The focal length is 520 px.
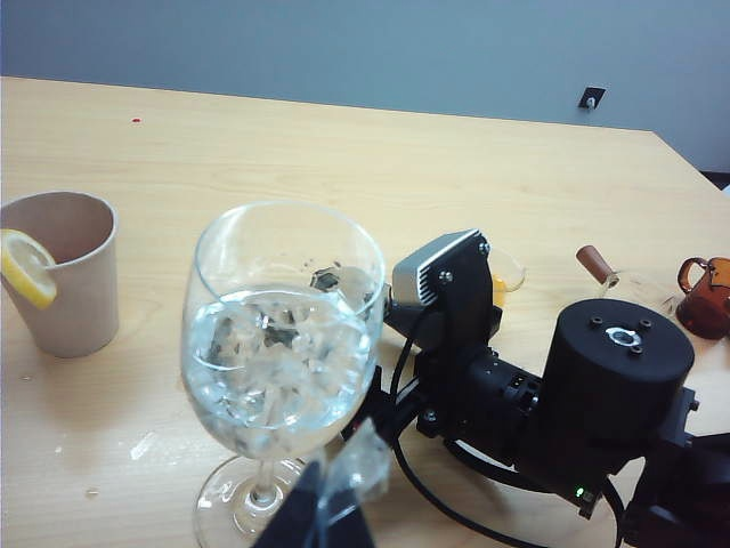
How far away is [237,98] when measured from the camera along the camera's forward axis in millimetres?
683

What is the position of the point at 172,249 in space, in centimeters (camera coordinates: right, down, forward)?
(-17.6, -2.3, 45.3)

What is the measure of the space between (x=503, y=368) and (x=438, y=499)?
0.317 ft

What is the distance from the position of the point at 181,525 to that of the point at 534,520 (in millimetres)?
217

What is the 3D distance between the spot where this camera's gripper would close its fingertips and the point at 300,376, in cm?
9.0

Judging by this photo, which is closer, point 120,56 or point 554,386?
point 554,386

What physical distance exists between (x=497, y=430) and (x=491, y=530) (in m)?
0.077

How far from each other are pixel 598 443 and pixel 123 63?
172.4 centimetres

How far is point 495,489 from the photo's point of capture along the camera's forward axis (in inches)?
13.67

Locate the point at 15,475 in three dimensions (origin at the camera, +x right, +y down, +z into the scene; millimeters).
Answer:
(-204, 114, 294)

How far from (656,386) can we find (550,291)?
305mm

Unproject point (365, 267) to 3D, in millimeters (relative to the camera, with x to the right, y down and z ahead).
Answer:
(-3, -3, 193)

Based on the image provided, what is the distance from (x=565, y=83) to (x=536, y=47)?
0.228 metres

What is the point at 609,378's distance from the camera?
22.1cm

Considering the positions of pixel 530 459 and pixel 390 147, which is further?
pixel 390 147

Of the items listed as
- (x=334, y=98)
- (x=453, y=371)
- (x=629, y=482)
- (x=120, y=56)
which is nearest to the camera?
(x=453, y=371)

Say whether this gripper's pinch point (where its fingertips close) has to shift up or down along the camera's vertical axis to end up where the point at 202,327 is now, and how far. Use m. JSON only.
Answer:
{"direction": "up", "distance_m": 0.020}

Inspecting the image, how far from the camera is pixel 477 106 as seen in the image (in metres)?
2.003

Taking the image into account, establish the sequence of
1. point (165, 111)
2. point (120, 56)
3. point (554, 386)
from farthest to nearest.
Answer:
point (120, 56)
point (165, 111)
point (554, 386)

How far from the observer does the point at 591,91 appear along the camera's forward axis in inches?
82.94

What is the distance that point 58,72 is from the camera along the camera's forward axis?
1.534m

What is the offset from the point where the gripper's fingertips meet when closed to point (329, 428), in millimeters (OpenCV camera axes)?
(-8, 18, 96)

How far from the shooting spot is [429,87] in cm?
188.8

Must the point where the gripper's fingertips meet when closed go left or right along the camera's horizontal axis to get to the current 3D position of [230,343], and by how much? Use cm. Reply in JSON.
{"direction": "left", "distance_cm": 4.0}

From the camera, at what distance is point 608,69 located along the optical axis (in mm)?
2052

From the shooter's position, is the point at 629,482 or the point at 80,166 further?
the point at 80,166

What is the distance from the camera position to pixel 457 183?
637 millimetres
